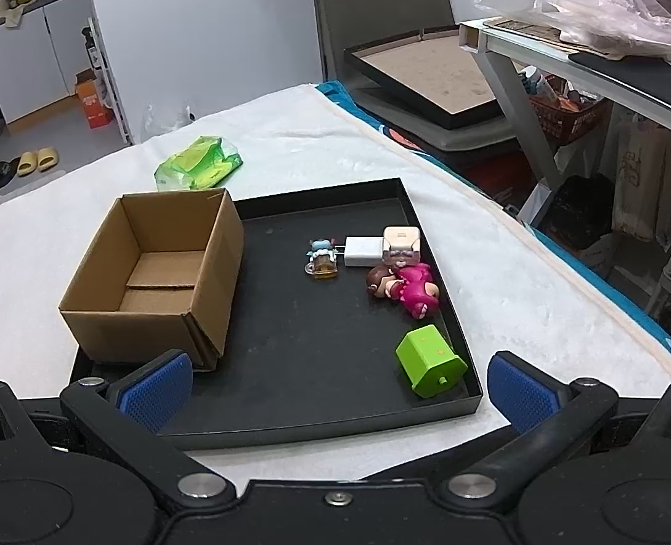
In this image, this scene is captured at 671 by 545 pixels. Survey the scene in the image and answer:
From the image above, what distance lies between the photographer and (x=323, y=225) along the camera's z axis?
1.977 ft

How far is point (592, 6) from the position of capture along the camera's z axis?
16.10 inches

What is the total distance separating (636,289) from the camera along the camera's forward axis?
0.849m

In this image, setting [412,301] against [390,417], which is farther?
[412,301]

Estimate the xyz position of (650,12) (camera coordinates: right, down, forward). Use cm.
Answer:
(40.6, -32.5, 41.4)

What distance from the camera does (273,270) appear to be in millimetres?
552

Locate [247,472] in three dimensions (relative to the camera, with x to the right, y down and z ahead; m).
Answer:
(-0.077, 0.175, 0.371)

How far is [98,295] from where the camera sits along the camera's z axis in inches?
18.42

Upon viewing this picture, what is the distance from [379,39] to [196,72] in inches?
38.51

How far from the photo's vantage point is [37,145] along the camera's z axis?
2.060 metres

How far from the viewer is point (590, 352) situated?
0.414 meters

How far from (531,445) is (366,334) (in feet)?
1.335

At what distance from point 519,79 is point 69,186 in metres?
0.835

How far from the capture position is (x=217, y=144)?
0.758 m

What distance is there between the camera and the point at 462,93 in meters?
0.880

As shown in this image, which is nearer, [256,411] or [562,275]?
[256,411]

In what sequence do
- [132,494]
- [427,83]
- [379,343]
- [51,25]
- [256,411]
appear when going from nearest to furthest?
1. [132,494]
2. [256,411]
3. [379,343]
4. [427,83]
5. [51,25]

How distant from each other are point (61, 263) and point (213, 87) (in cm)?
134.2

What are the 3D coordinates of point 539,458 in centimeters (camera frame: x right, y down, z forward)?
(3.2, 3.0, 6.4)

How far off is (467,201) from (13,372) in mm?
638

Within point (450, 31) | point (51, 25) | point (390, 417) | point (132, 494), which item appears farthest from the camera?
point (51, 25)

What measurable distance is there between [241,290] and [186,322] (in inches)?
5.66

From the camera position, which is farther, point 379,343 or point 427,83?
point 427,83
